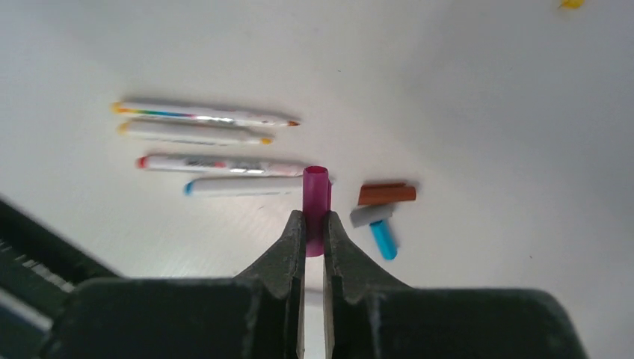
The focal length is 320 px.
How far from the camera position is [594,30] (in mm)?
200

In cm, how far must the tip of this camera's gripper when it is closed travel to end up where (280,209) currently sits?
10.5

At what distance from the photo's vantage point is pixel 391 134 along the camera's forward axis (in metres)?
0.227

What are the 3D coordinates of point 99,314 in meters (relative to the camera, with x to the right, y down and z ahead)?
(-0.022, 0.014, 0.032)

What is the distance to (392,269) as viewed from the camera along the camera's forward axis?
0.257 m

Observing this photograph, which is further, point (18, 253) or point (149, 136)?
point (18, 253)

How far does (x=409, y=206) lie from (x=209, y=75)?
0.173 metres

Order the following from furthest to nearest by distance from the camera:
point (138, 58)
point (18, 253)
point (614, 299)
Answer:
1. point (18, 253)
2. point (614, 299)
3. point (138, 58)

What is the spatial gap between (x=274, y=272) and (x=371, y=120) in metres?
0.167

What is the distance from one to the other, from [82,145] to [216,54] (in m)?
0.130

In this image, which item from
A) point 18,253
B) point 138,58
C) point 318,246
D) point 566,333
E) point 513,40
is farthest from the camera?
point 18,253

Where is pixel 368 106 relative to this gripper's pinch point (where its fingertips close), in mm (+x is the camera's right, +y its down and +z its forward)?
(36, -67, 74)

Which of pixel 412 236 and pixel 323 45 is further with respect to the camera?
pixel 412 236

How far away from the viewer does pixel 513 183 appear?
0.230m

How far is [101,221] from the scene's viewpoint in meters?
0.266

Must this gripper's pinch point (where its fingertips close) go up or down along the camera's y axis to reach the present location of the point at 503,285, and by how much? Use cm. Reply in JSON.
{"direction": "down", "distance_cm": 6.7}

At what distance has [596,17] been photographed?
0.198m

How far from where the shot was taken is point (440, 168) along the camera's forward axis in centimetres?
23.1

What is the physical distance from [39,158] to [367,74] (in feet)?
0.866

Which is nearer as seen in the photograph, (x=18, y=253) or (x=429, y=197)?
(x=429, y=197)

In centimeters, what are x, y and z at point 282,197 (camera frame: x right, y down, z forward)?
(-2.9, 1.3, 24.7)

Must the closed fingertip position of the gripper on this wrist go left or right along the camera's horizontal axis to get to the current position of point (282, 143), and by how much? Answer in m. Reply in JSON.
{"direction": "left", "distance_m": 0.025}

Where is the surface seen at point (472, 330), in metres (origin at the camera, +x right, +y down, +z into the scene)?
(0.015, 0.015, 0.031)

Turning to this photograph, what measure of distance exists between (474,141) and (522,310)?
0.703ft

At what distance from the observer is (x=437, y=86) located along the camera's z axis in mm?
216

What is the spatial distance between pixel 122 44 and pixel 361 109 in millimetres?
174

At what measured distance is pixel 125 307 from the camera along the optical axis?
0.032m
